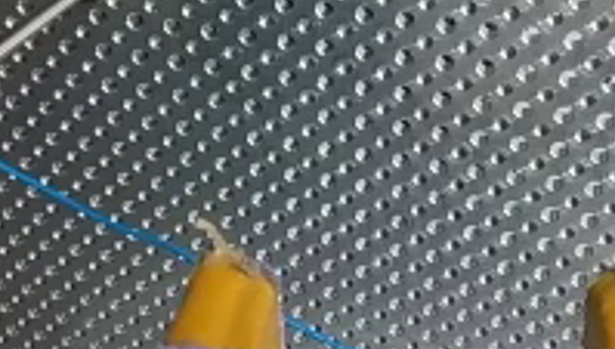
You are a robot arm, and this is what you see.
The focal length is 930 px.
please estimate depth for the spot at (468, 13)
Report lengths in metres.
0.426m
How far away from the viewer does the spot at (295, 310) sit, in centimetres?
56.7cm
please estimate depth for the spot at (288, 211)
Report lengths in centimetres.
52.5cm
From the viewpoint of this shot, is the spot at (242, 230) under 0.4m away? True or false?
False
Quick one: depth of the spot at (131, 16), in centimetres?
48.5cm
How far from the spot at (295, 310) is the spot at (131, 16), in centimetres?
19.9cm
